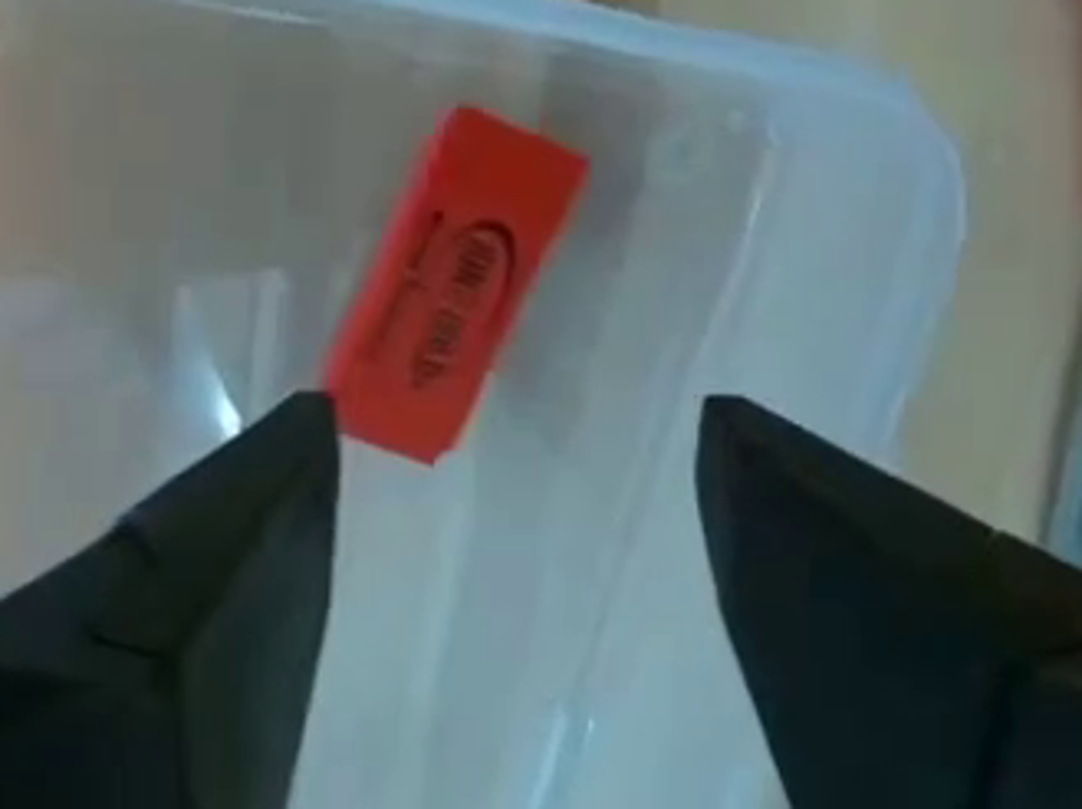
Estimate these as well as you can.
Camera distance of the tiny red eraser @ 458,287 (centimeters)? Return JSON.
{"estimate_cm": 14.5}
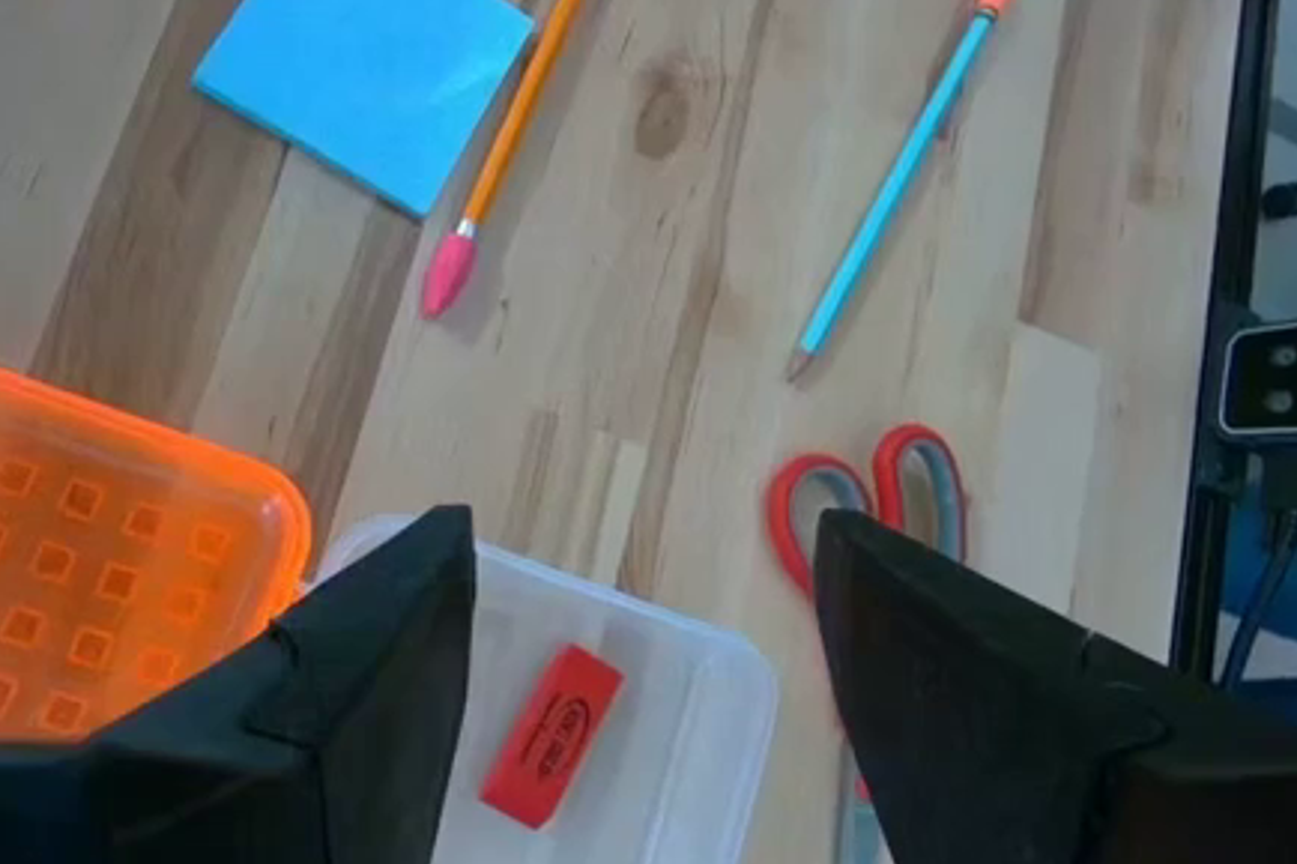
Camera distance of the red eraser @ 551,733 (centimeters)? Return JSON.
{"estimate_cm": 27.9}
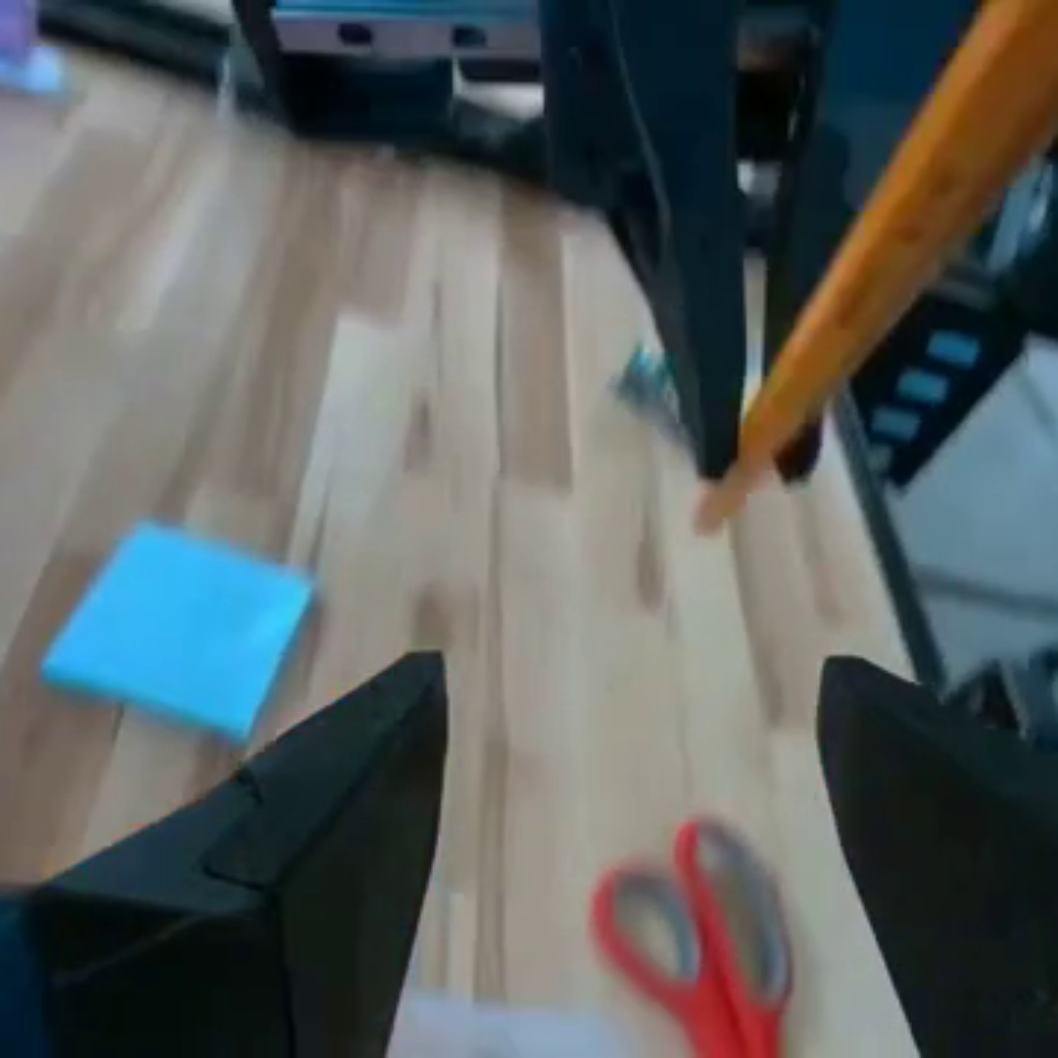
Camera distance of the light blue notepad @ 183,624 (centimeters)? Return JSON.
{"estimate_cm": 36.9}
